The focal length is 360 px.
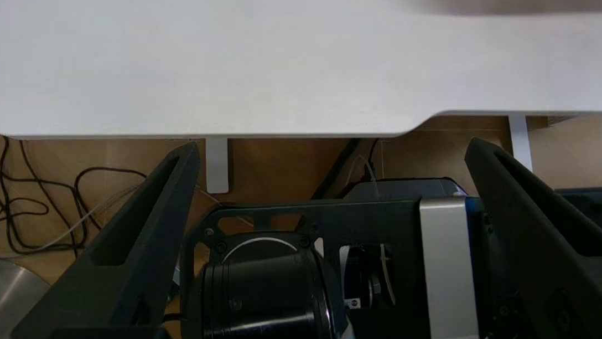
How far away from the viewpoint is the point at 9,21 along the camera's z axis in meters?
0.330

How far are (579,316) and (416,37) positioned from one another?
359mm

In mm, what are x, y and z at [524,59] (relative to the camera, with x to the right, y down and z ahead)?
(254, -125, 393)

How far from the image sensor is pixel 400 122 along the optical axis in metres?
0.363

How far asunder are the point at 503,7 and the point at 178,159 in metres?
0.435

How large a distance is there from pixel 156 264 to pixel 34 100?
1.073 ft

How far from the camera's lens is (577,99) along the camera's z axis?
1.295 ft

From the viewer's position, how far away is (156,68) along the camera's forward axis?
34.1 cm

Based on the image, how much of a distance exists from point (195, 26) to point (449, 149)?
76.6cm

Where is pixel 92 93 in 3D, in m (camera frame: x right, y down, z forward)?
(-0.191, -0.070, 0.332)

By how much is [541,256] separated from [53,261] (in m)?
1.073

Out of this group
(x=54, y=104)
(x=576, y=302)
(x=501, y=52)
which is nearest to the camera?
(x=576, y=302)

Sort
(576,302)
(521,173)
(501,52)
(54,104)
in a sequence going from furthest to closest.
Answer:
(501,52)
(54,104)
(521,173)
(576,302)

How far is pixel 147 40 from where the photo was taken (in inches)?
13.53

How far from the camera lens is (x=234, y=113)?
1.130ft

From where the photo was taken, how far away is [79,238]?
90.6 cm

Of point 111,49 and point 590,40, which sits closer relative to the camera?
point 111,49

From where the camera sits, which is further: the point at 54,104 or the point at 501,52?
the point at 501,52

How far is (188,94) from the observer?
1.122 ft

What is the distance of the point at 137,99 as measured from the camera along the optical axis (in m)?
0.336

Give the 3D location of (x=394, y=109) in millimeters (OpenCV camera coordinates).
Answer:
(97, -61, 364)

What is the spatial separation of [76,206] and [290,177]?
1.802ft

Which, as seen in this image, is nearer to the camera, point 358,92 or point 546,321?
point 546,321
